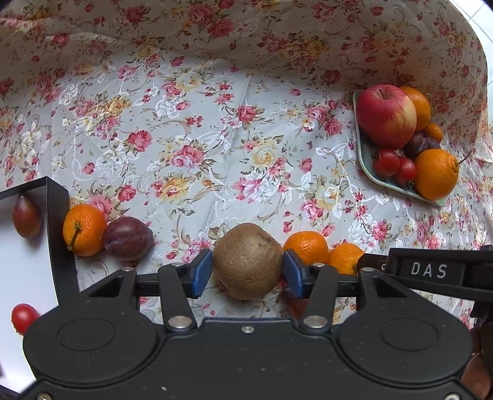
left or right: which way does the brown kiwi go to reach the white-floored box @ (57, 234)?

left

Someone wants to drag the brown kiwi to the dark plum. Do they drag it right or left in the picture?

left

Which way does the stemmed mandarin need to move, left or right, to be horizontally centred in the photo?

right

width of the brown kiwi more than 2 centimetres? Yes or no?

yes

